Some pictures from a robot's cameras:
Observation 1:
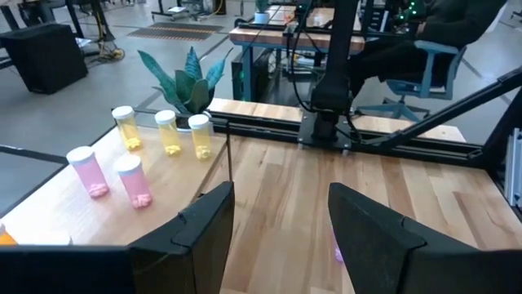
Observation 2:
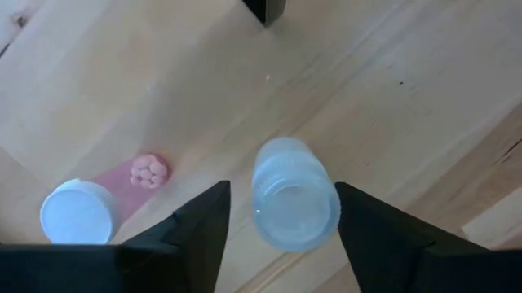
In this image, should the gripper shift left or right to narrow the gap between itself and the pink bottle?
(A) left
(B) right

A

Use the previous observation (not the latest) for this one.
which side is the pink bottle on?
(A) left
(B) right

A

